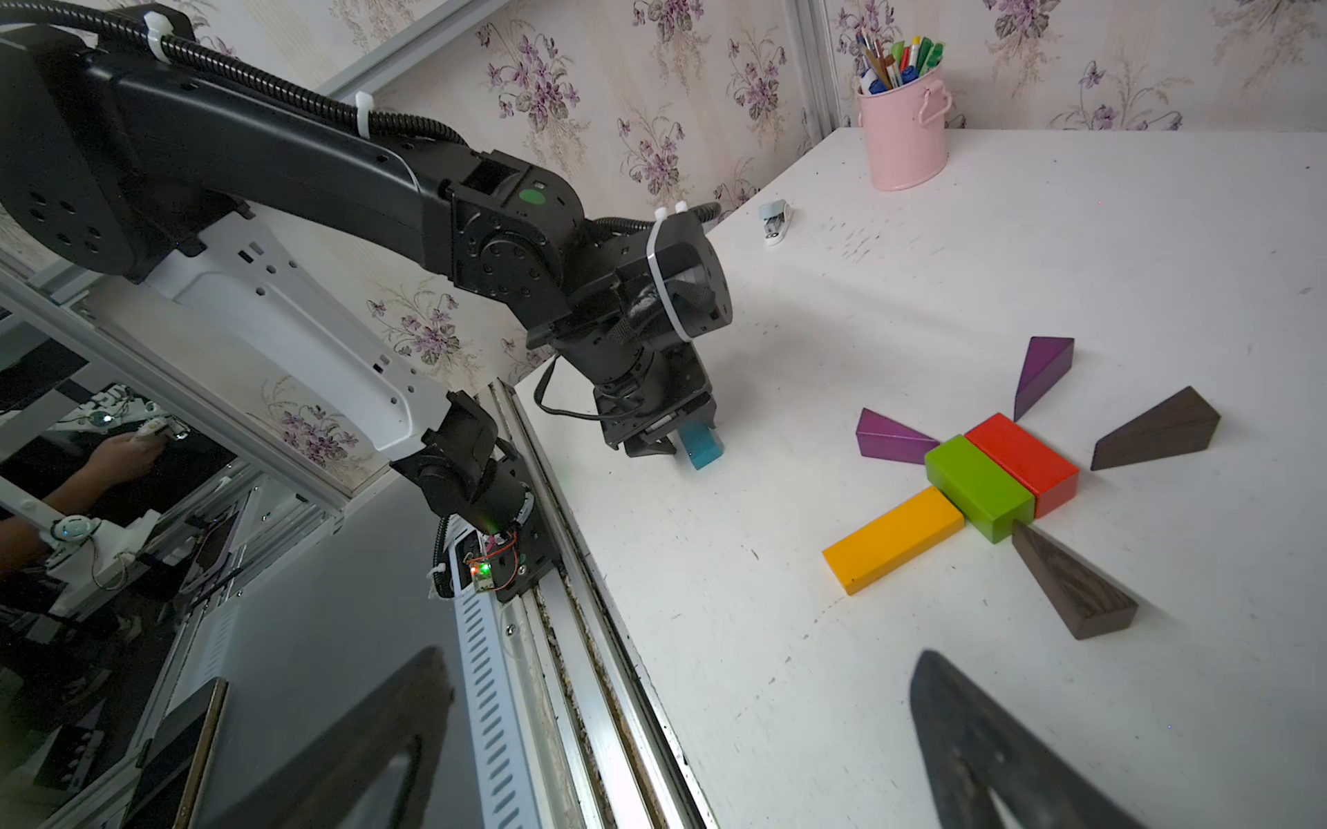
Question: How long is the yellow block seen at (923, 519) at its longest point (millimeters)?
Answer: 92 mm

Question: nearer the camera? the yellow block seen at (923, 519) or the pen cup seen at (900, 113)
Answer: the yellow block

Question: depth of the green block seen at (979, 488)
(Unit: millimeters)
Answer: 304 mm

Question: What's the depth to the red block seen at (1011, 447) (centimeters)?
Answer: 31.1 cm

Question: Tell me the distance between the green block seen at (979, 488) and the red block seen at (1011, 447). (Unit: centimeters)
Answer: 3.6 cm

